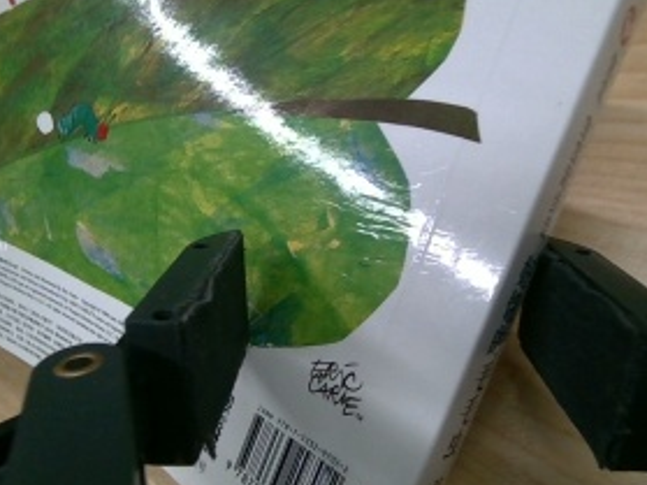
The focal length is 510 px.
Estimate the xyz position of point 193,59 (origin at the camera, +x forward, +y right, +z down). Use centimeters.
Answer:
(10.5, -2.7, -3.8)

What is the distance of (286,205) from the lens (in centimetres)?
9.3

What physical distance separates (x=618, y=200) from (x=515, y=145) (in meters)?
0.06

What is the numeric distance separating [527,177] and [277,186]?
1.73 inches

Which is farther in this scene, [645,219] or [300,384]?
[645,219]

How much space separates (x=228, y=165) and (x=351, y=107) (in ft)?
0.09

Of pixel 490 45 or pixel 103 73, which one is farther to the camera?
pixel 103 73

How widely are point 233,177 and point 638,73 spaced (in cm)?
11.8

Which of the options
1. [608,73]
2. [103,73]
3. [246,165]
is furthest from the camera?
[103,73]

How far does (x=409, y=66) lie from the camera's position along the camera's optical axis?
8.6 cm

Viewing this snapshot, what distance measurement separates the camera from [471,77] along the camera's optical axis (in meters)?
0.08

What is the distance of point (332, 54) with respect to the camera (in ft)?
0.30

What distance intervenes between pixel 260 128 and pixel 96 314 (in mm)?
52

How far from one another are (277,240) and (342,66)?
0.03m

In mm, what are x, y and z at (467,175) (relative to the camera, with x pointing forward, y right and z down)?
(79, 23, -11)

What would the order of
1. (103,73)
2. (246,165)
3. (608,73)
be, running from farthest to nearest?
(103,73)
(246,165)
(608,73)

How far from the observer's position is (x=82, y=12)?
128 mm

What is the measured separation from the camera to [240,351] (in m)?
0.09

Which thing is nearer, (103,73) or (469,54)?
(469,54)

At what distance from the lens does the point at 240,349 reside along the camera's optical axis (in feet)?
0.28

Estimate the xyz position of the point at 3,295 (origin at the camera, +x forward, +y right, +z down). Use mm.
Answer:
(119, -74, 12)

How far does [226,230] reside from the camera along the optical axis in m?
0.10

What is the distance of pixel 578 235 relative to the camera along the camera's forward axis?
12.0 centimetres
